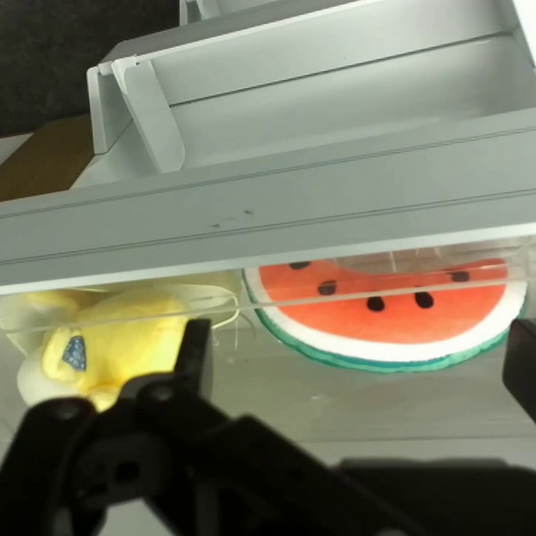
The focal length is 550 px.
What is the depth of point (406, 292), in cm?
24.1
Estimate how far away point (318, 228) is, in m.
0.220
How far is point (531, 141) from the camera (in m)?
0.226
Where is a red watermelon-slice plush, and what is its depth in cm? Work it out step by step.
Position in the image: (388, 330)
Opposite edges: (259, 317), (518, 314)
Size in pixels = √((518 - 259)² + (317 - 314)²) = 259 px
Actual size ≈ 12.0 cm
Depth = focal length · actual size / size in pixels = 550 · 12.0 / 259 = 25.5 cm
